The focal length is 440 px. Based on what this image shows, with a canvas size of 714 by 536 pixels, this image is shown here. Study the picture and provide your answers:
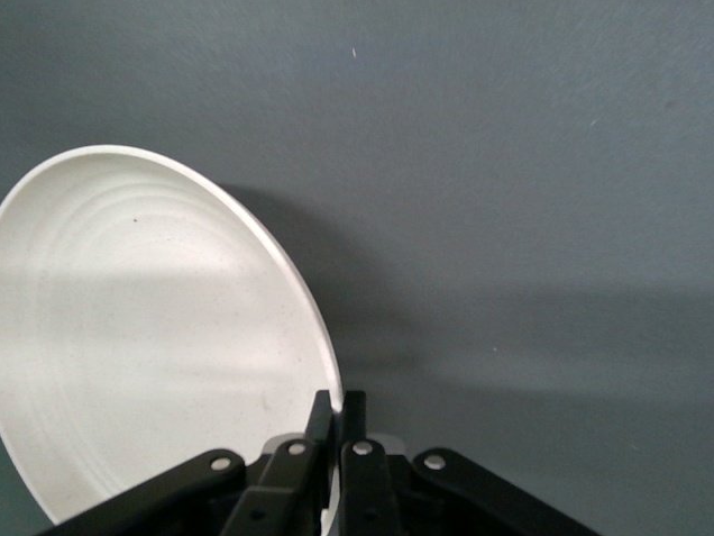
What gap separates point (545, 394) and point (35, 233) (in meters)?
0.25

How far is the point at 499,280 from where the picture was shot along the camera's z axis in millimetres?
206

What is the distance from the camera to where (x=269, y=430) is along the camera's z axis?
211 mm

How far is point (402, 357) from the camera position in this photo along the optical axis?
0.722ft

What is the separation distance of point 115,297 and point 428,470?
0.18m

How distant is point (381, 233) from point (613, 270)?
0.11 meters

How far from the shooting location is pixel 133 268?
0.21 metres

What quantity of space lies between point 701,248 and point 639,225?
3.0cm

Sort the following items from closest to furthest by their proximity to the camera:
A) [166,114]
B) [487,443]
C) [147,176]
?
[147,176]
[166,114]
[487,443]

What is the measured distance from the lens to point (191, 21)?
0.639ft

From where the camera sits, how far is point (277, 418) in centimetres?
21.0

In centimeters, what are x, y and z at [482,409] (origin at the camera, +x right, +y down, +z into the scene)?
(6.4, 7.3, 22.2)

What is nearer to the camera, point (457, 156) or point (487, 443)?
point (457, 156)

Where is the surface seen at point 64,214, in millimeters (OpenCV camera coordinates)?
(-131, -24, 194)

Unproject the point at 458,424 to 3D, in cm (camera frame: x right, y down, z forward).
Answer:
(5.3, 8.1, 22.5)

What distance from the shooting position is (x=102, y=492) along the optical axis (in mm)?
226

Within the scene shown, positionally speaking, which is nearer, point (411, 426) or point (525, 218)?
point (525, 218)

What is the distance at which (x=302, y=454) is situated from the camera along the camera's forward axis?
118 mm

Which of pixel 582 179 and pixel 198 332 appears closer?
pixel 582 179

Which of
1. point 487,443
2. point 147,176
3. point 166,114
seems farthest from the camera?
point 487,443

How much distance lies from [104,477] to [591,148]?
0.29 m

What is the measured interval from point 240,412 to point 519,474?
149 millimetres

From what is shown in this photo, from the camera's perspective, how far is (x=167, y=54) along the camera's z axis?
0.20 meters
